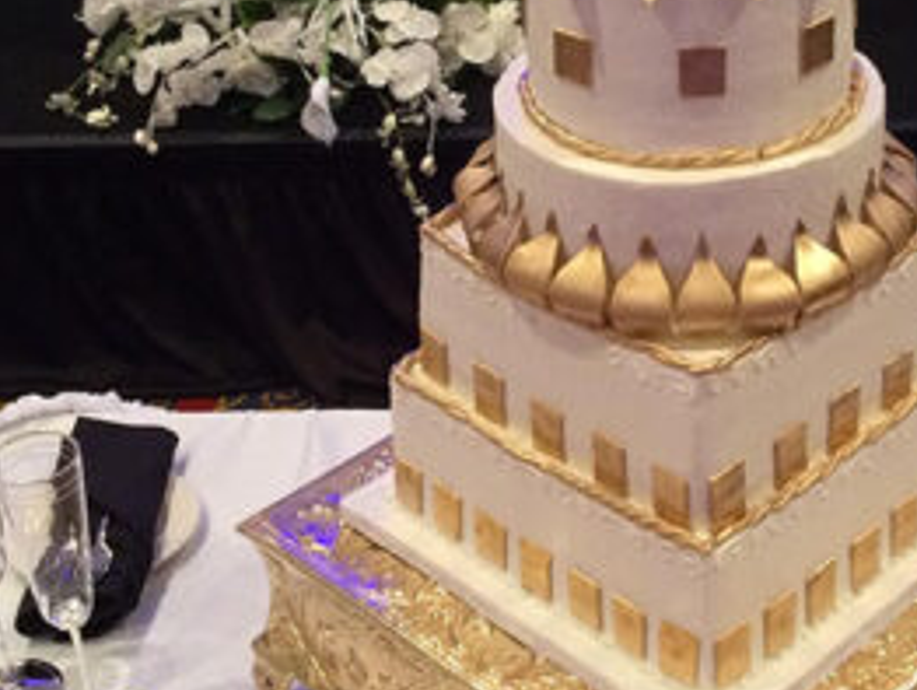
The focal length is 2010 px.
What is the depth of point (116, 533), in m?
1.707
